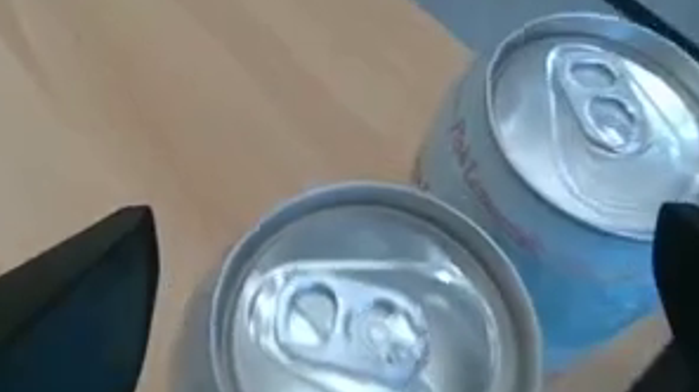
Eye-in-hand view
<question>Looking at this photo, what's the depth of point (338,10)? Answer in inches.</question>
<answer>Roughly 12.5 inches from the viewpoint.</answer>
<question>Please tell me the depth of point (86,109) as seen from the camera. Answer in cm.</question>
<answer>About 27.5 centimetres.</answer>
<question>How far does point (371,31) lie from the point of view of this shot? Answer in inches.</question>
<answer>That's 12.4 inches.</answer>
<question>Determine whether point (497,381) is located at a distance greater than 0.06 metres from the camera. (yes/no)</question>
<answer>yes</answer>
